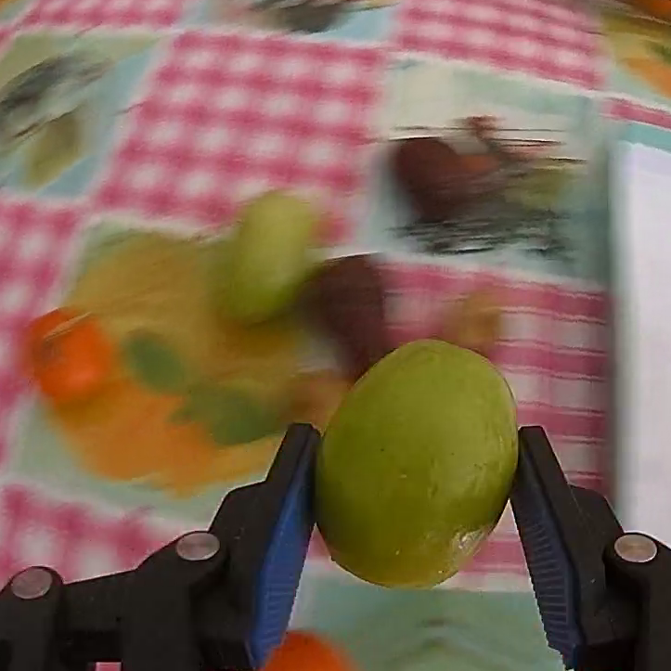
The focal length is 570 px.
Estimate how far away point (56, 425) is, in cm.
18.4
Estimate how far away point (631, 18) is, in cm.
33.7
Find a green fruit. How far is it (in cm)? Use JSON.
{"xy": [417, 458], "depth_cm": 9.3}
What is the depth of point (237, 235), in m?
0.196
